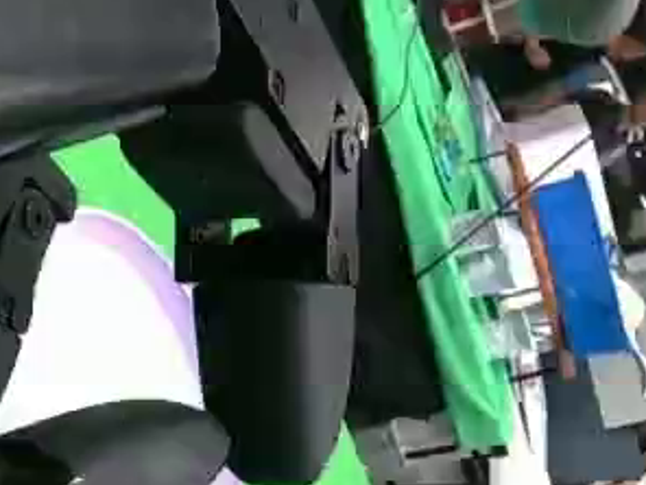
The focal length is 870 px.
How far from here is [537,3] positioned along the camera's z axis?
1.603 m

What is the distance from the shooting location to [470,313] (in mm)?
1019

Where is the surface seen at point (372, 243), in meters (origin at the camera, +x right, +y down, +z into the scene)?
(0.054, 0.003, 1.000)

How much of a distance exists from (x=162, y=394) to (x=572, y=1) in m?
1.324

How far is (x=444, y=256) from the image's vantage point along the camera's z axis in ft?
3.249

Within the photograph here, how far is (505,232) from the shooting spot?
103.1 cm

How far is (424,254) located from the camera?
3.287 feet

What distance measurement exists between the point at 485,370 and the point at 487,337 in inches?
1.97

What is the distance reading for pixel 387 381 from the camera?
1.047 metres

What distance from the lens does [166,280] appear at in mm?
429

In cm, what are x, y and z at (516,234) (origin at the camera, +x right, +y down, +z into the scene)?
(22.8, -0.7, 106.2)

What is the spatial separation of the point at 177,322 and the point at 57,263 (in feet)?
0.319

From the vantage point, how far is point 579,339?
1131mm

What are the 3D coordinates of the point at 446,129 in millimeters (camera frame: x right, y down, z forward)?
(158, -145, 1165)

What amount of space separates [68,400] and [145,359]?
0.074 m

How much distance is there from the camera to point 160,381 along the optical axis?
423 millimetres
